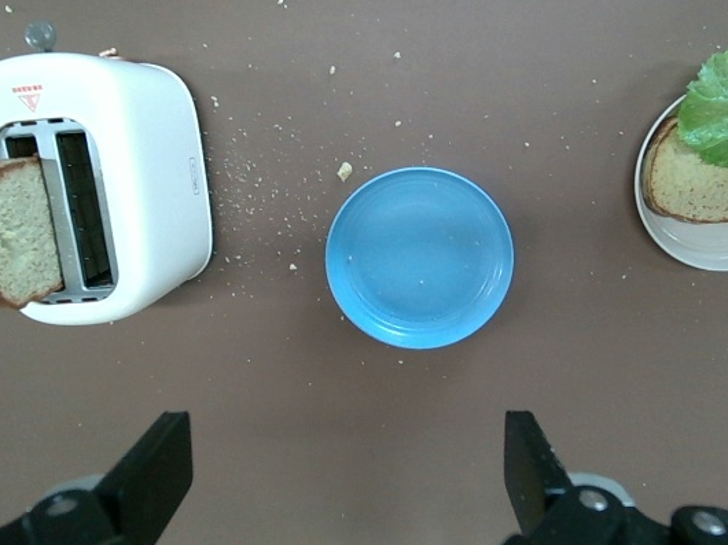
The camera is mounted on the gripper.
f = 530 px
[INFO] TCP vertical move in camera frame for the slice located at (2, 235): up
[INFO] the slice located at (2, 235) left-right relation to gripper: left
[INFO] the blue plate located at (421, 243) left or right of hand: right
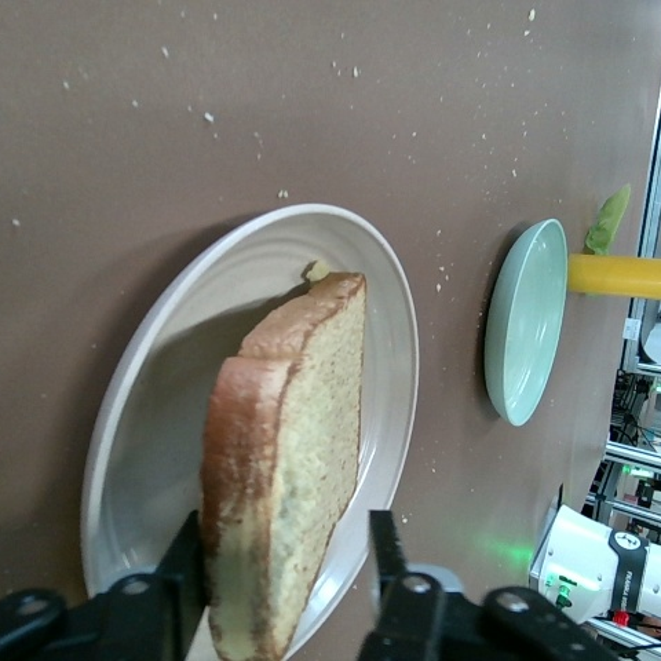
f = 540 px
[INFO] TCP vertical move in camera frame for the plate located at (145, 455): up
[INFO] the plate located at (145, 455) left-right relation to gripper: left
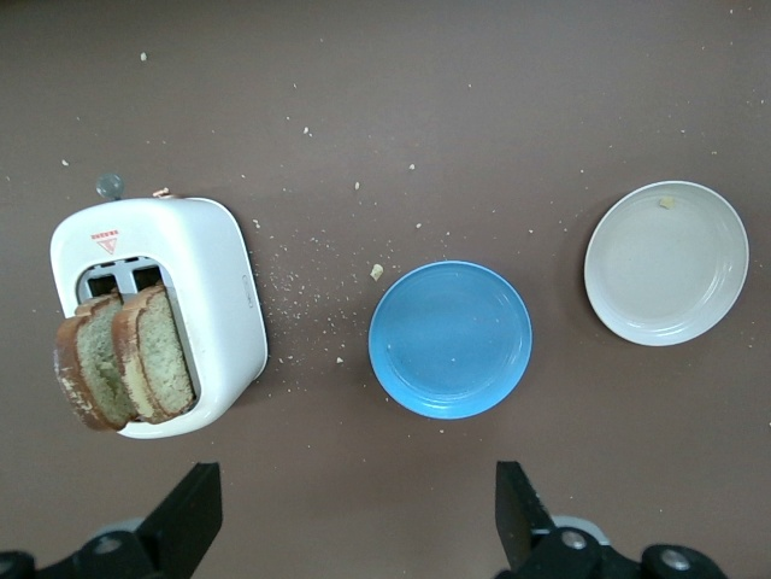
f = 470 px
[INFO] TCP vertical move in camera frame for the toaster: up
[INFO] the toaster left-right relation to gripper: left
